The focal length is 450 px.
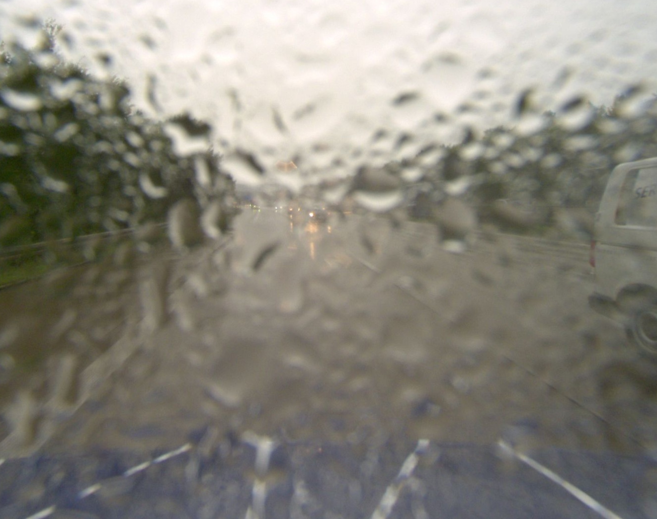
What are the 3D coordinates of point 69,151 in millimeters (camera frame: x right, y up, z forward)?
(-12316, 5045, 19550)

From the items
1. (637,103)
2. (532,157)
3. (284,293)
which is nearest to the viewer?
(284,293)

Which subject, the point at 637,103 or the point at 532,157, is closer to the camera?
the point at 637,103

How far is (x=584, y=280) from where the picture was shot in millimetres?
5174

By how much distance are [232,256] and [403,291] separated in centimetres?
736

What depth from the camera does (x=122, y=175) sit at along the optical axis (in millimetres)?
26963

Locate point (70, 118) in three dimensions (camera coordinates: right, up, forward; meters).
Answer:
(-11.22, 6.04, 17.76)

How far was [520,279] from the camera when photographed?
21.4ft

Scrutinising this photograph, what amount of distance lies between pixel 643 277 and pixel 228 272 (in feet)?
28.5

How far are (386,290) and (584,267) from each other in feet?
13.5

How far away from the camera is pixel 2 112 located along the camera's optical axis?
15475 mm

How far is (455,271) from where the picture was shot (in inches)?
427

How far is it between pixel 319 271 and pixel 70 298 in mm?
5683

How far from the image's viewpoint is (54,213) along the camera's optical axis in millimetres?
16667

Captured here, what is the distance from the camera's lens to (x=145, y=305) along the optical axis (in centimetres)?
763

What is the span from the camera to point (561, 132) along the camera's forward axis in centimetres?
6070

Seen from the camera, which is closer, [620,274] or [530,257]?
[620,274]

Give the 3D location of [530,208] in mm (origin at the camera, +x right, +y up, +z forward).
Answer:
(2575, 697, 6296)

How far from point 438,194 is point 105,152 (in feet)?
152

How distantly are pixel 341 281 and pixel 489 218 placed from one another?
1714 cm

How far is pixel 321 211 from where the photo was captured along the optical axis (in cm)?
3903

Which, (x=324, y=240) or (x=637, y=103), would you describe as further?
(x=637, y=103)

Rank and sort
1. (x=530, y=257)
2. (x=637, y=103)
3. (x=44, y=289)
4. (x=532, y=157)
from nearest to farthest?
(x=530, y=257) < (x=44, y=289) < (x=637, y=103) < (x=532, y=157)
